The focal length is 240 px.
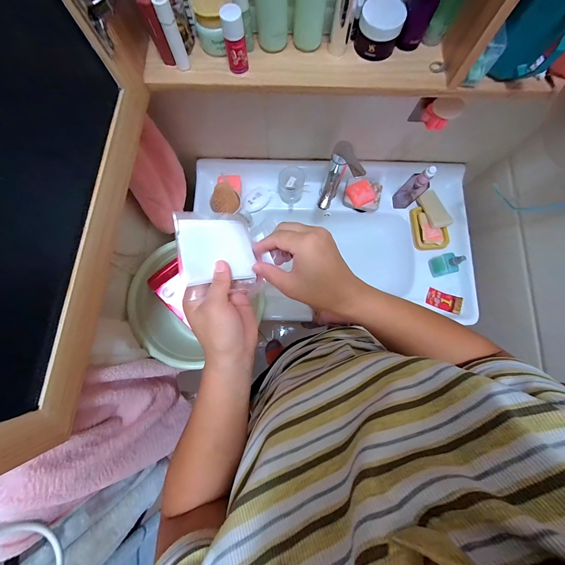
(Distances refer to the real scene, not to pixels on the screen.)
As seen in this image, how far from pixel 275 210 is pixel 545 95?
2.090 ft

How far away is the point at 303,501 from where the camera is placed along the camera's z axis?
180 mm

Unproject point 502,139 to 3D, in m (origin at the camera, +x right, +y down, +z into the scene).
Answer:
(0.593, -0.384, 0.654)

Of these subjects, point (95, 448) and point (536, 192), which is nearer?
point (95, 448)

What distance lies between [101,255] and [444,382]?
0.418m

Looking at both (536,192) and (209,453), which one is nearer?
(209,453)

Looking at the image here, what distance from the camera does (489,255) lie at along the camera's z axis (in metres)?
0.686

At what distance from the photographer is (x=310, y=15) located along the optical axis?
0.357 meters

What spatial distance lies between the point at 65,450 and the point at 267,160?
2.511 ft

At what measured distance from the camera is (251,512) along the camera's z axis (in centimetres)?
18.0

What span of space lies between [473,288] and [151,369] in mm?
810

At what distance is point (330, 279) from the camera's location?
0.808 ft

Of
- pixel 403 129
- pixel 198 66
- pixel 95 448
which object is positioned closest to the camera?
pixel 95 448

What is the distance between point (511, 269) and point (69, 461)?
0.979 meters

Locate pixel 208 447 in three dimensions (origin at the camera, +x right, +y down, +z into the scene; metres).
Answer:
(-0.082, 0.185, 0.272)

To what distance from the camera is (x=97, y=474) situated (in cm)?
34.7

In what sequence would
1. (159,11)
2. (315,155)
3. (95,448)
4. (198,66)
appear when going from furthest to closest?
(315,155) > (198,66) > (95,448) > (159,11)

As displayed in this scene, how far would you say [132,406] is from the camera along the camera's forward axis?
440 millimetres

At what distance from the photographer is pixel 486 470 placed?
0.514ft

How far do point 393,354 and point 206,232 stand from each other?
0.233 metres

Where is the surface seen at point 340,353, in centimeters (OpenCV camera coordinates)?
(8.6, 10.5, 35.7)

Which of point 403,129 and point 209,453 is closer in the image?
point 209,453

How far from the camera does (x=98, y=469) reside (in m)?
0.351
